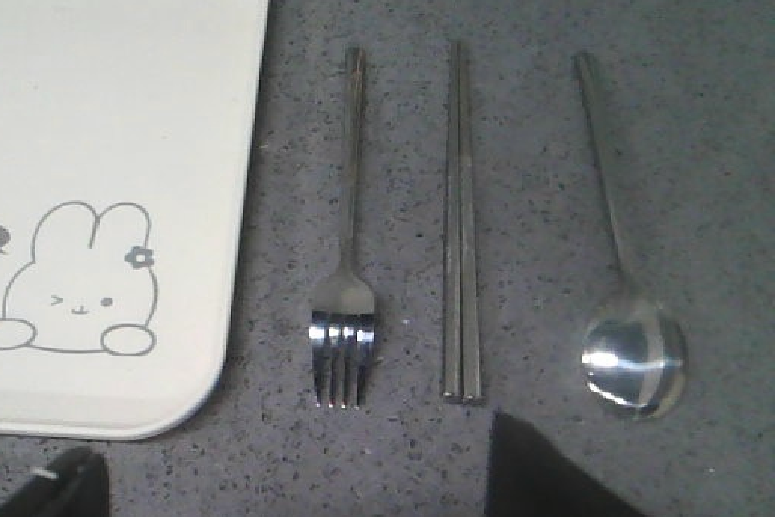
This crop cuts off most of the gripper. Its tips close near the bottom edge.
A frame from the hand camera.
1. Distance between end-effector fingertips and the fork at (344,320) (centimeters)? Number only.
16.9
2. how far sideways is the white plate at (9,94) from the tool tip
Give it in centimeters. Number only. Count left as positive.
+13.4
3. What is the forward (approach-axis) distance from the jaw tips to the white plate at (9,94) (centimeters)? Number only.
25.9
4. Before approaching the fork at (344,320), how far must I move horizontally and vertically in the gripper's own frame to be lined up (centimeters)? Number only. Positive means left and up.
[-1.7, -3.9]
